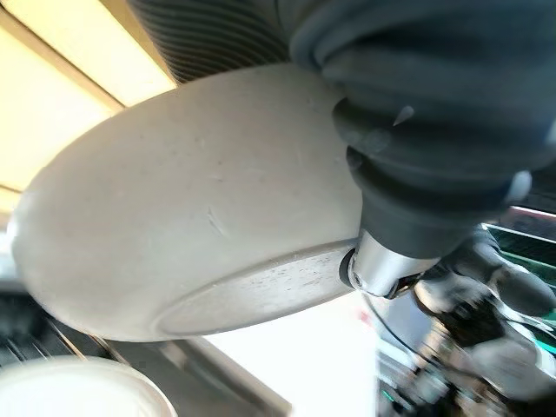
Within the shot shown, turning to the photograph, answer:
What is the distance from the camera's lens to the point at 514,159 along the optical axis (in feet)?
0.207

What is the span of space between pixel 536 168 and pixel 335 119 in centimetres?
5.0

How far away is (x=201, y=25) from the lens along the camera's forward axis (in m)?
0.084

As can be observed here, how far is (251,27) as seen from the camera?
83 mm

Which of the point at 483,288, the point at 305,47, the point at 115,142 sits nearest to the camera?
the point at 305,47

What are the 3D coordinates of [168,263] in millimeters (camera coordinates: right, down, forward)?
(-45, 16, 106)

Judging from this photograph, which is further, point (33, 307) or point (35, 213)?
point (33, 307)

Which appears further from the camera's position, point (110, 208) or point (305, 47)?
point (110, 208)

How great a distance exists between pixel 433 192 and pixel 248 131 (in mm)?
60

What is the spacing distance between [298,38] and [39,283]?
11.8 cm

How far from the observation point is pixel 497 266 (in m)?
0.155

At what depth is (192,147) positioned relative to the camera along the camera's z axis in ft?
0.299

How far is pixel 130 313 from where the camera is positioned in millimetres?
109

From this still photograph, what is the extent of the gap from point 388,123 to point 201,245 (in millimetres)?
72

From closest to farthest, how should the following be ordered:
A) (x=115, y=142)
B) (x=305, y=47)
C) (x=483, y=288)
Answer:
1. (x=305, y=47)
2. (x=115, y=142)
3. (x=483, y=288)

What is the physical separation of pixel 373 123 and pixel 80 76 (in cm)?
34.8

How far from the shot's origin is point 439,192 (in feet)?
0.247

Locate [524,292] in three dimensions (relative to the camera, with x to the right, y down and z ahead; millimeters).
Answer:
(121, 35, 138)

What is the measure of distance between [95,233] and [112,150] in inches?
1.26

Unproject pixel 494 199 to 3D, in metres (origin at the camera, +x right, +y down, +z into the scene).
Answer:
(0.057, -0.007, 0.075)

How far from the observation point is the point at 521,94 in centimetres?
5.4

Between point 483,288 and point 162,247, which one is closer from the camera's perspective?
point 162,247

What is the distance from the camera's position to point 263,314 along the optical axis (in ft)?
0.581
